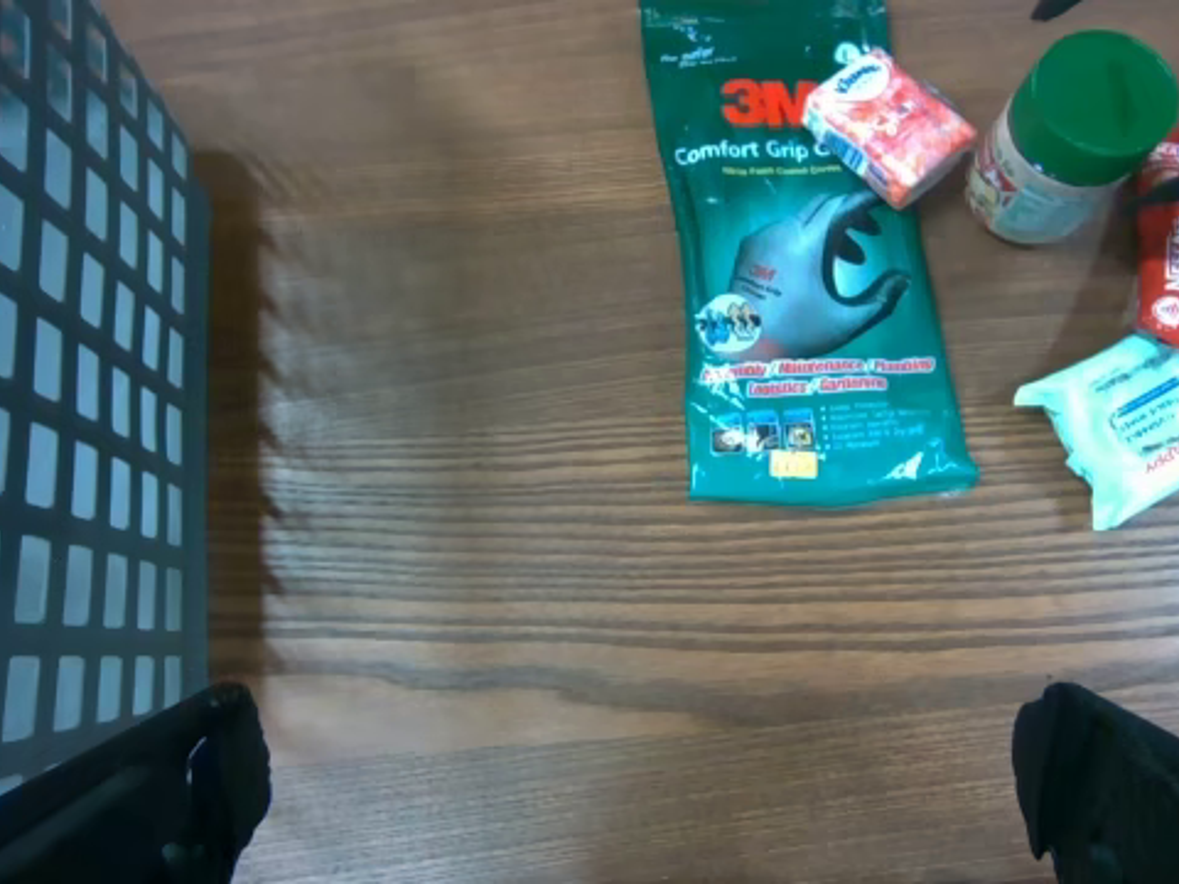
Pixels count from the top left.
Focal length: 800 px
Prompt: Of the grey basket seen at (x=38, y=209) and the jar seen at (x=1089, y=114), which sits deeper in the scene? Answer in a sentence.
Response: Of the grey basket seen at (x=38, y=209) and the jar seen at (x=1089, y=114), the more remote from the camera is the jar.

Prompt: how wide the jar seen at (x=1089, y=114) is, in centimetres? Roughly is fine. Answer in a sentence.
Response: A grasp on the jar seen at (x=1089, y=114) requires a jaw opening of about 6 centimetres.

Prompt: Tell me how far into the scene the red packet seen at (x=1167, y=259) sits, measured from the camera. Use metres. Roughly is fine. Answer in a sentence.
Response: The red packet seen at (x=1167, y=259) is at a depth of 0.39 metres.

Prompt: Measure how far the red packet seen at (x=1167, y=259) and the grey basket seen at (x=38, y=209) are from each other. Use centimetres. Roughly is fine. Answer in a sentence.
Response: The estimated distance from the grey basket seen at (x=38, y=209) to the red packet seen at (x=1167, y=259) is 47 centimetres.

